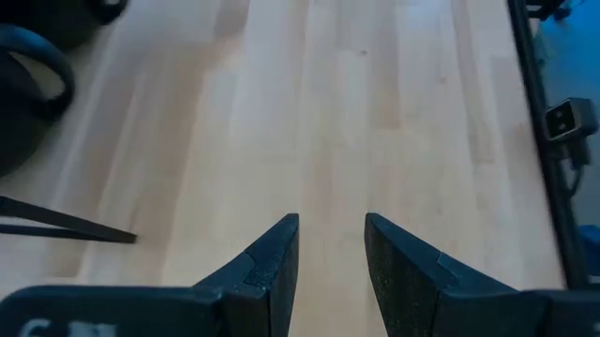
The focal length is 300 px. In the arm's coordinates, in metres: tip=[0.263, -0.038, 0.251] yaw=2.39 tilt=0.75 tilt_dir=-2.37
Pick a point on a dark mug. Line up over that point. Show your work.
Dark mug: at (30, 111)
Going straight down, the gripper lands at: (302, 277)
Gap right in the picture ≈ -0.196 m
Gap up in the picture ≈ 0.094 m
Picture right, in the arm's axes = (cos(yaw), sin(yaw)) = (cos(2.39), sin(2.39)) = (-0.731, 0.683)
Picture up, in the arm's axes = (-sin(yaw), cos(yaw)) = (-0.683, -0.731)
Move = gap right × picture right + gap up × picture up = -0.196 × (-0.731, 0.683) + 0.094 × (-0.683, -0.731) = (0.079, -0.203) m
New position = tip + move = (0.263, -0.038) + (0.079, -0.203) = (0.342, -0.241) m
Distance to move = √(0.079² + (-0.203)²) = 0.218 m
Lined up before moving (within 0.02 m)? 0.218 ≥ 0.02, so no
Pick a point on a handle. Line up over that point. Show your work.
Handle: at (22, 41)
Going straight down, the gripper lands at: (302, 277)
Gap right in the picture ≈ -0.170 m
Gap up in the picture ≈ 0.110 m
Picture right, in the arm's axes = (cos(yaw), sin(yaw)) = (cos(2.39), sin(2.39)) = (-0.731, 0.683)
Picture up, in the arm's axes = (-sin(yaw), cos(yaw)) = (-0.683, -0.731)
Move = gap right × picture right + gap up × picture up = -0.170 × (-0.731, 0.683) + 0.110 × (-0.683, -0.731) = (0.049, -0.197) m
New position = tip + move = (0.263, -0.038) + (0.049, -0.197) = (0.312, -0.235) m
Distance to move = √(0.049² + (-0.197)²) = 0.203 m
Lined up before moving (within 0.02 m)? 0.203 ≥ 0.02, so no
